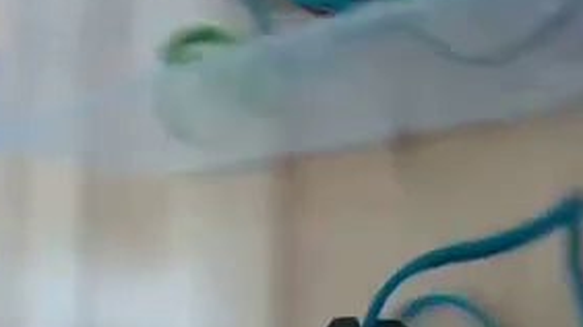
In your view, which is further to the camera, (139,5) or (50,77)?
(50,77)

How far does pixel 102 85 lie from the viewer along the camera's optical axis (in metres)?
0.282

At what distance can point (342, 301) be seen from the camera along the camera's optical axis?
19.3cm

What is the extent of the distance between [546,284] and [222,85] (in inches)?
5.11

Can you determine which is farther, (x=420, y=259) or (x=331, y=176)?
(x=331, y=176)

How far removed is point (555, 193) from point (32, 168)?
0.226 m

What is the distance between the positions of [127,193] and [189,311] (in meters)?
0.058

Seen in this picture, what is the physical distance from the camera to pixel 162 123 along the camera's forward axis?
25.5 cm

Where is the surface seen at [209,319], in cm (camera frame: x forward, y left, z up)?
(22.1, 2.7, -5.2)

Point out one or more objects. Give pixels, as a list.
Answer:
- thin teal rubber band (567,216)

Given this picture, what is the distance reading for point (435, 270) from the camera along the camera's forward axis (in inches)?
7.00

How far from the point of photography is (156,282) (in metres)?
0.239

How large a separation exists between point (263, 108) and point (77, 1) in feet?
0.419

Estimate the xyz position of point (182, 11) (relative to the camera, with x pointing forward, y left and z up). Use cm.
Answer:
(26.0, 4.1, 5.6)

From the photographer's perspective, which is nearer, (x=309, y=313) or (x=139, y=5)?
(x=309, y=313)

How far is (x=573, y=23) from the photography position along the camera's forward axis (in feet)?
0.540

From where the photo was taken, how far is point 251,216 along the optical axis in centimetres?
22.0

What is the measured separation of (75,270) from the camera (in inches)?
10.57
